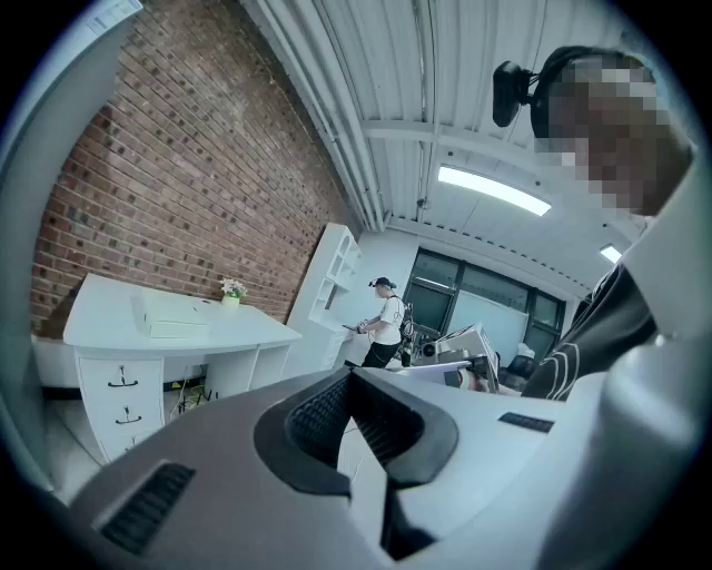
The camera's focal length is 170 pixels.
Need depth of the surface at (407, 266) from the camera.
It's 286.9 centimeters away.
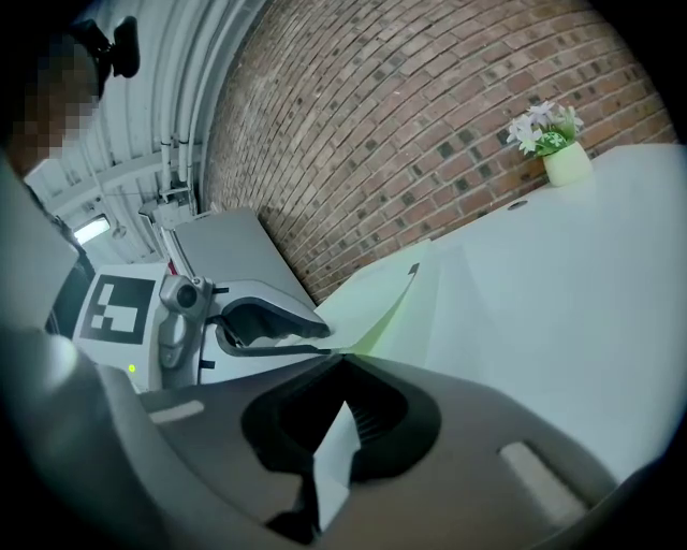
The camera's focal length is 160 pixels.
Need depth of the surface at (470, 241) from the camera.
It's 31.4 centimeters away.
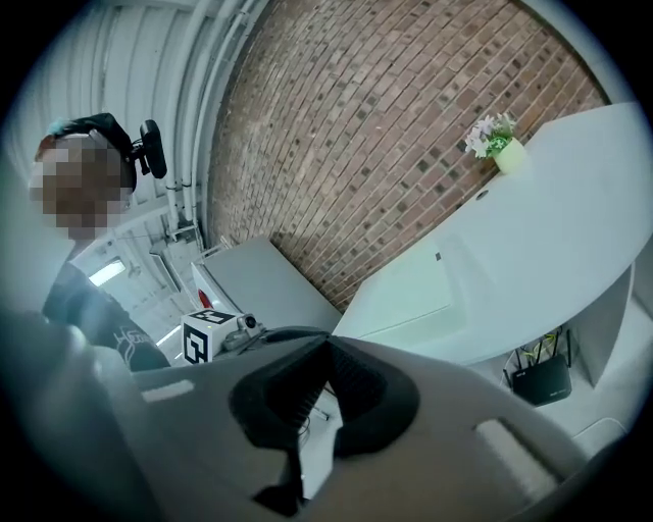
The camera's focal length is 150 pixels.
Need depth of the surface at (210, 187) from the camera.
It's 136.5 centimeters away.
